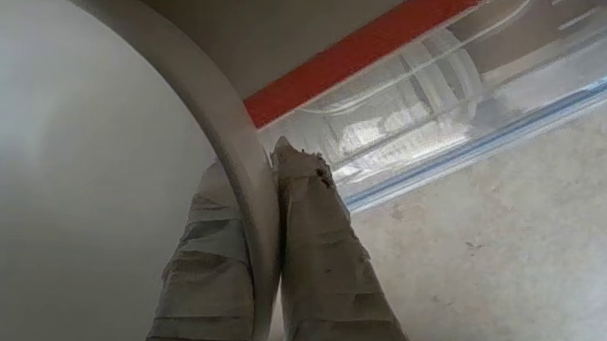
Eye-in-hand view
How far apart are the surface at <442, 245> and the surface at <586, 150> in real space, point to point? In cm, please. Around 17.9 centimetres.
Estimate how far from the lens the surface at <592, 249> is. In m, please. That's 0.618 metres.
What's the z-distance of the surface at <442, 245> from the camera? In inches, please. It's 25.8 inches away.
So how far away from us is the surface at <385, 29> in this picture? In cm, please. The surface at <385, 29> sits about 13.7 centimetres away.
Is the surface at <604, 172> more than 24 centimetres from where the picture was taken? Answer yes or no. Yes.
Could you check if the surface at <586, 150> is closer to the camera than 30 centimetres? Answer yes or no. No.
